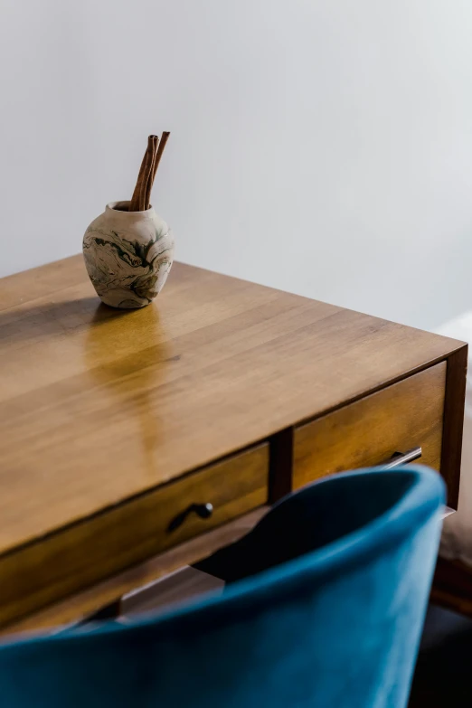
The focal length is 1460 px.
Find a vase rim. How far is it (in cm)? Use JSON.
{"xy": [124, 211], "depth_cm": 170.5}
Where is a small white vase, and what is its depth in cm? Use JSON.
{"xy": [127, 255], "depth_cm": 166.7}
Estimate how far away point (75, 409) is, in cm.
145.9
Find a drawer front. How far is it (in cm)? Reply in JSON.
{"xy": [374, 429], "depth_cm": 154.0}
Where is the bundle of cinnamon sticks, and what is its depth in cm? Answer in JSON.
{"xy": [147, 173], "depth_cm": 168.5}
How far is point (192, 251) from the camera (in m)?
2.225
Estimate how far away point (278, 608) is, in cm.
110.7
